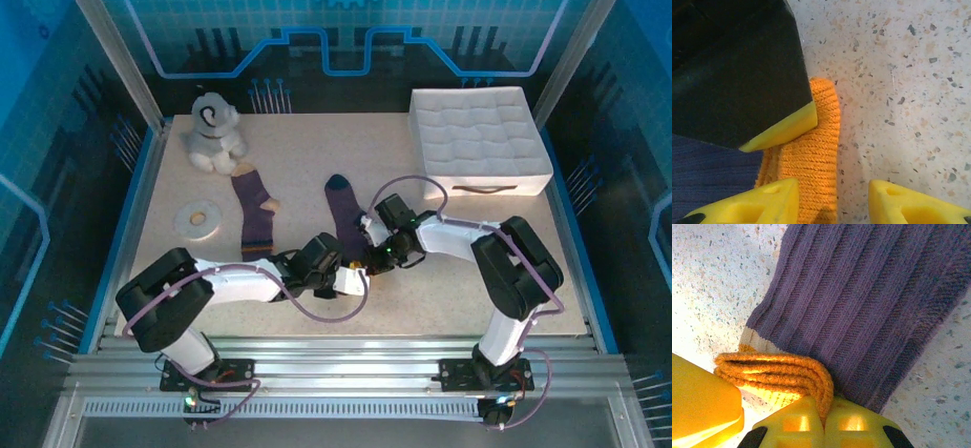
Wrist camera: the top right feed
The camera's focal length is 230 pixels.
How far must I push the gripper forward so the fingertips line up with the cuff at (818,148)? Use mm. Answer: I'd say 21 mm.
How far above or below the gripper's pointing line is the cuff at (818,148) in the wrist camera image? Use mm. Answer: Should be 5 mm up.
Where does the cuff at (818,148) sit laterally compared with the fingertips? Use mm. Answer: It's 7 mm left.
